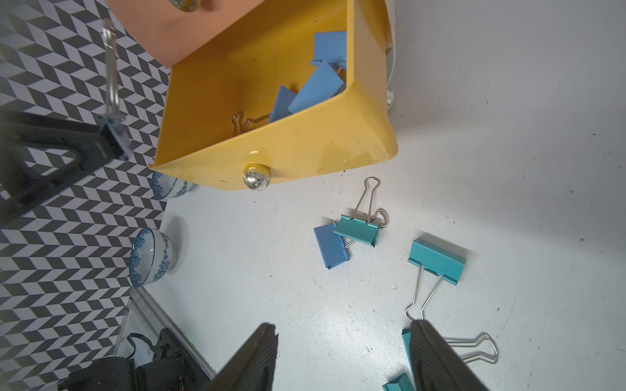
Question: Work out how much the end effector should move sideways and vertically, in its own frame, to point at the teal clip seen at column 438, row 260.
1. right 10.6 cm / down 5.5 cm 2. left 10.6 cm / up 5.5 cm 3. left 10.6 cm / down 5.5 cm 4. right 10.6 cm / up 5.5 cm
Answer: 1.

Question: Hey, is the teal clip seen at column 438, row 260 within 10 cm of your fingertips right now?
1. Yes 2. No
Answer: 2.

